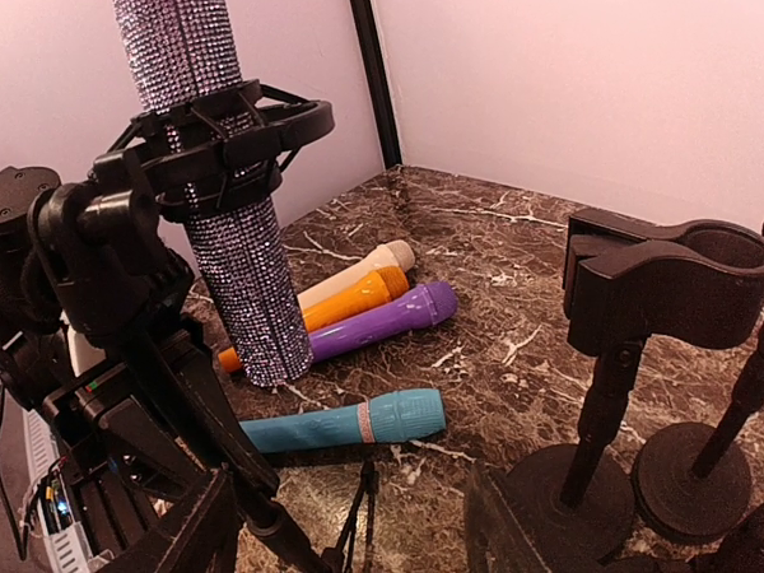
<question>Am I to the right of the purple toy microphone near 425,306, meaning I should slide left? Return a boolean.</question>
<answer>False</answer>
<question>How far must the jaws travel forward to reach the level of the purple toy microphone near 425,306, in mm?</question>
<answer>326</answer>
